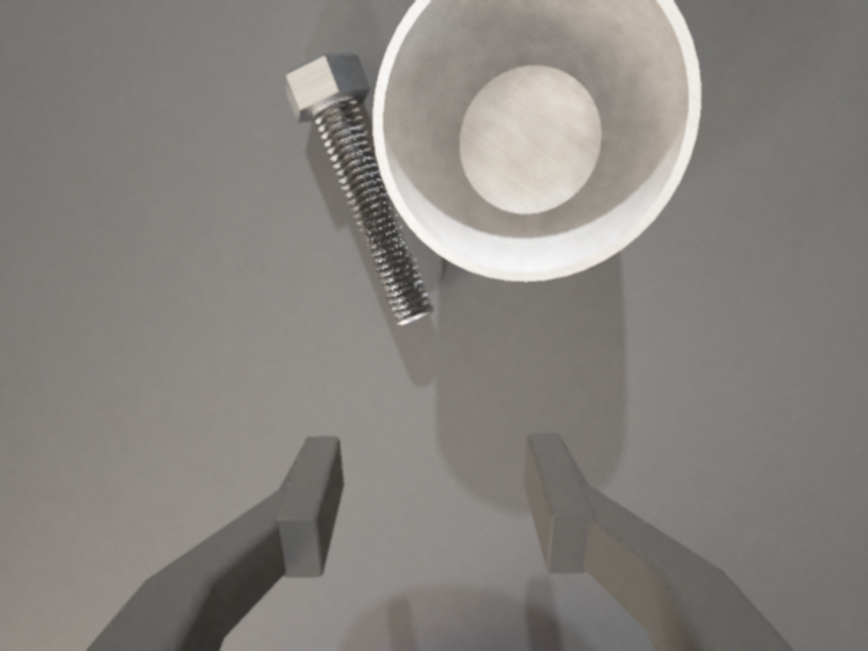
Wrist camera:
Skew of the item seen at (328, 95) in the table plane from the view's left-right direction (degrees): 69
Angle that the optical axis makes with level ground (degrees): 70
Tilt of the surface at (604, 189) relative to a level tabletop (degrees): 76
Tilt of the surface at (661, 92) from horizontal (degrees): 84
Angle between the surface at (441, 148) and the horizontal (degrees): 76
